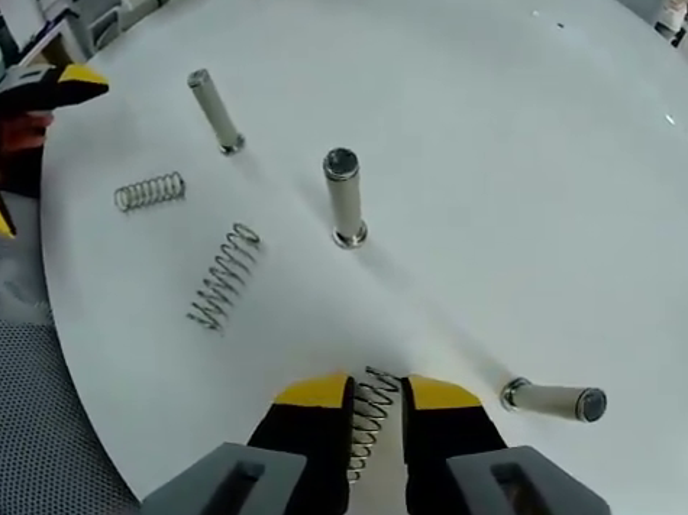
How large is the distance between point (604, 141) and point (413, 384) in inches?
9.18

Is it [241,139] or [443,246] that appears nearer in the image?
[443,246]

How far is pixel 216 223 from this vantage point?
159 mm

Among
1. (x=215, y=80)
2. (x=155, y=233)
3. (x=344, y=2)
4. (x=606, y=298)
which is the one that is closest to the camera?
(x=606, y=298)

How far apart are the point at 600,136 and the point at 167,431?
1.149ft

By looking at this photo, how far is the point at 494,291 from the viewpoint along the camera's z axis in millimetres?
135

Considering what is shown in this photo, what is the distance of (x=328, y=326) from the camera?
13.6 centimetres

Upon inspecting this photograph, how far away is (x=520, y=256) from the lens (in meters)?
0.140

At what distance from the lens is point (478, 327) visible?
0.130 metres

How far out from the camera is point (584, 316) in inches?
4.92

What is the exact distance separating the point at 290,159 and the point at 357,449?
0.154 metres

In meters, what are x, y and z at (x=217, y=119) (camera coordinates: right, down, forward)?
(-0.072, -0.076, 0.149)

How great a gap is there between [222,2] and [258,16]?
0.118 meters

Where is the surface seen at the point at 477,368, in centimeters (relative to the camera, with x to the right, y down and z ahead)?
(6.0, 5.1, 12.4)

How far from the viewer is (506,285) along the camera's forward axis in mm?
135

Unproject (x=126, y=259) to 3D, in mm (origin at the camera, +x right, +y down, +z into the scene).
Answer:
(-135, 3, 156)

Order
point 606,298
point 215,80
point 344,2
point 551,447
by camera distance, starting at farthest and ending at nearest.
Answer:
point 344,2 → point 215,80 → point 606,298 → point 551,447

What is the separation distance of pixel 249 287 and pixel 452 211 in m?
0.109

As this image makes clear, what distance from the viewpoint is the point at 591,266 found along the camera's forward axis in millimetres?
133

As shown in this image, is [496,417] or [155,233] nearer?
[496,417]

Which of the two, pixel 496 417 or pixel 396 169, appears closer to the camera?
pixel 496 417

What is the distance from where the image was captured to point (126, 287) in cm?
15.0

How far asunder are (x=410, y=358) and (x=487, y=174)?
0.110 metres
